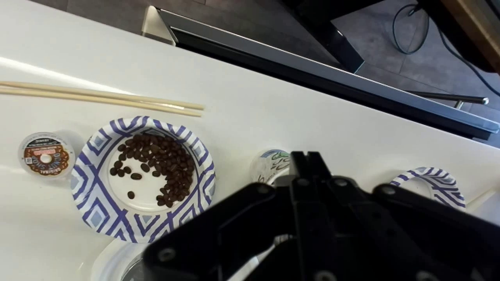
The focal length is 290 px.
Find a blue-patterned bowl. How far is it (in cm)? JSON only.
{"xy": [134, 221], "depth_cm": 34.3}
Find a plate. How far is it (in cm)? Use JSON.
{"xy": [433, 178], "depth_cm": 40.5}
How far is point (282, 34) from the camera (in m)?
1.16
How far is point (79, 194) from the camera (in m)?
0.30
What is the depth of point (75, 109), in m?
0.32
